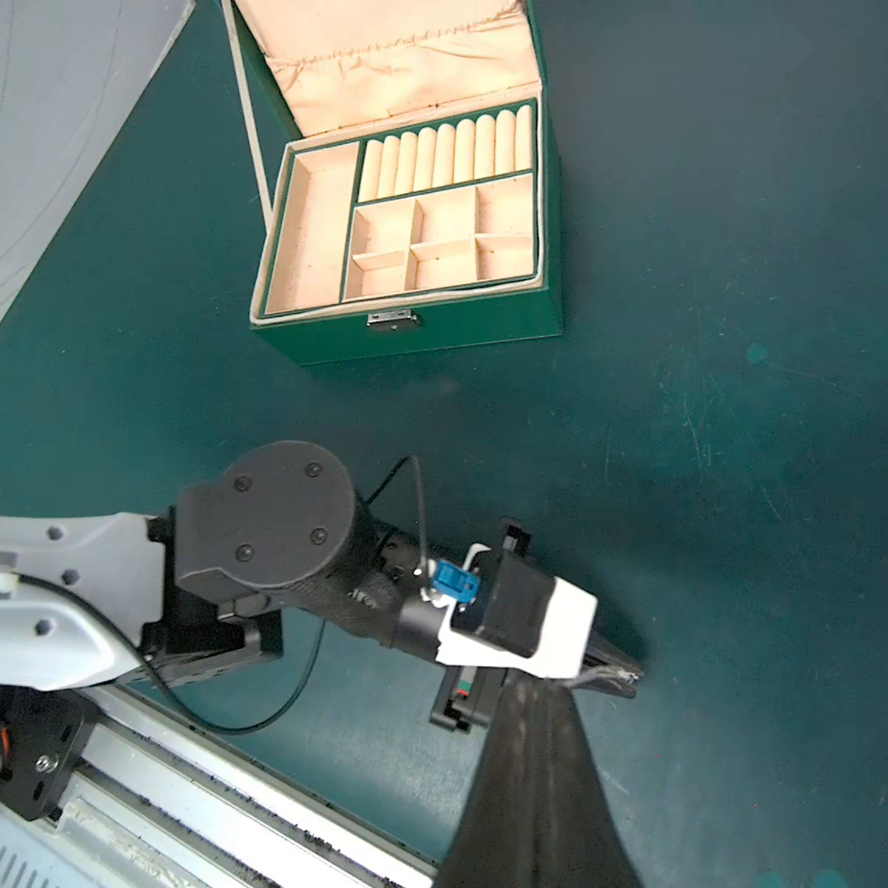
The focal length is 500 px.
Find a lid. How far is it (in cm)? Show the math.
Position in the image: (363, 60)
Edge pixels: (269, 68), (539, 68)
Span in pixels = 539 - 269 = 270 px
True span ≈ 21.9 cm
Depth = focal length * true span / span in pixels = 500 * 21.9 / 270 = 40.6 cm
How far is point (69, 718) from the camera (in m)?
0.353
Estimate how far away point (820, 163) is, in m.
0.397
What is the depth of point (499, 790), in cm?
6.8
